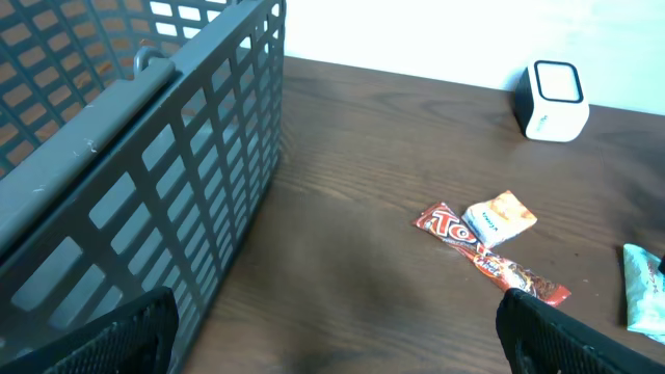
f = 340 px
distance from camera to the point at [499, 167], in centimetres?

Around 50.8 centimeters.

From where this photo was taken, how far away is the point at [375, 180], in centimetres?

Around 47.9 centimeters.

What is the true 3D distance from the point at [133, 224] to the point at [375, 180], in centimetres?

Around 35.1 centimeters.

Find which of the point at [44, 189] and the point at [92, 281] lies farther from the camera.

The point at [92, 281].

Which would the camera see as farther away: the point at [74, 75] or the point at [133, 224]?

The point at [74, 75].

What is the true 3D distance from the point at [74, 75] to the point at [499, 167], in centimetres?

Around 57.5 centimeters.

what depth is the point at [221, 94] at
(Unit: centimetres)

Around 21.7 centimeters.

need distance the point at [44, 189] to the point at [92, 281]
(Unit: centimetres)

Around 7.2 centimeters.

